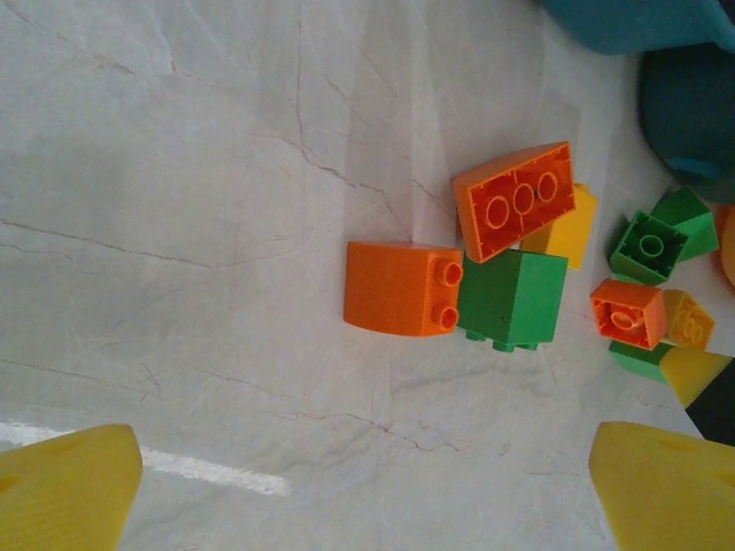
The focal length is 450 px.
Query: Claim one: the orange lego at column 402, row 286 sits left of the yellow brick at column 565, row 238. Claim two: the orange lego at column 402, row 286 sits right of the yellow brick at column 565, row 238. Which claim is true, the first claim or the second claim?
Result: the first claim
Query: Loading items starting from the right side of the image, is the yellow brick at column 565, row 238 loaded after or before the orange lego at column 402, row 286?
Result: before
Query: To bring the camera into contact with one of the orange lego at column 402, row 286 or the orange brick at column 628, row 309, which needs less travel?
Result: the orange lego
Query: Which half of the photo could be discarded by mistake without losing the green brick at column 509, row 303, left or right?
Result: left
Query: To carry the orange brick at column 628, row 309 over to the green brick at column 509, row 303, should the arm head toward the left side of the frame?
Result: yes
